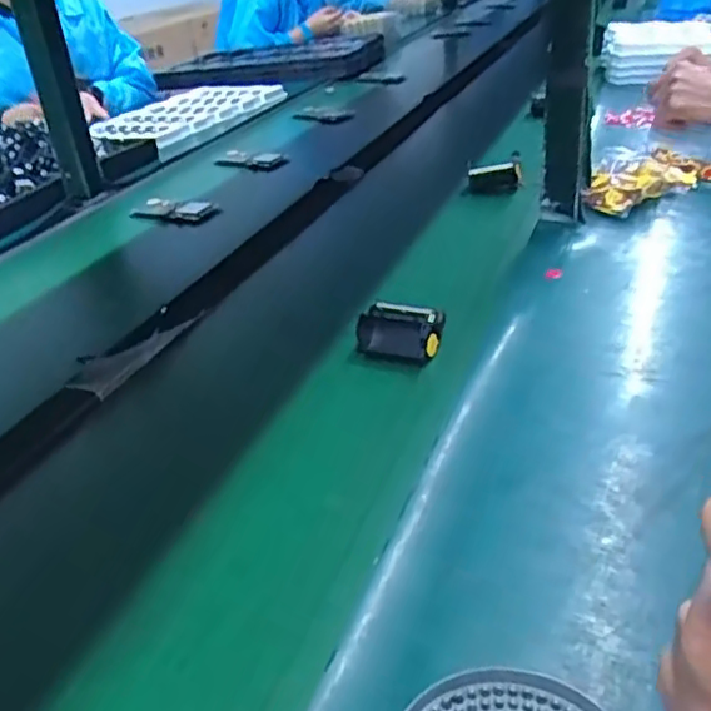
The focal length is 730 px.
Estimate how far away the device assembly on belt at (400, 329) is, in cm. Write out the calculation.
Endpoints: (357, 325), (441, 338)
True size ≈ 7.8 cm
Size in the image = sqrt((441 - 357)^2 + (338 - 325)^2) = 85 px
Depth = focal length * true size / size in the image = 730 * 7.8 / 85 = 67.0 cm
